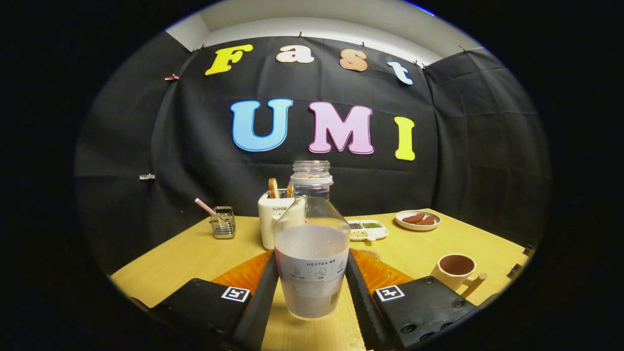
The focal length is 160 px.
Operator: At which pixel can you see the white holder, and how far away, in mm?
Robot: (271,217), 399 mm
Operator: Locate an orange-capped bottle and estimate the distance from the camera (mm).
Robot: I don't see any orange-capped bottle in this image.
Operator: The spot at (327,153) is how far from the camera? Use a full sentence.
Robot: Looking through the camera, the spot at (327,153) is about 778 mm away.
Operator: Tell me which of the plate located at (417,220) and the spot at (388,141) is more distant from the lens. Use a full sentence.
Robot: Measured from the camera, the farther of the plate located at (417,220) and the spot at (388,141) is the spot at (388,141).
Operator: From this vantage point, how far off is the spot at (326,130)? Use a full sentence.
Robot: The spot at (326,130) appears at a camera distance of 775 mm.
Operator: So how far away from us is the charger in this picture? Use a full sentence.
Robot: I don't see any charger in this image.
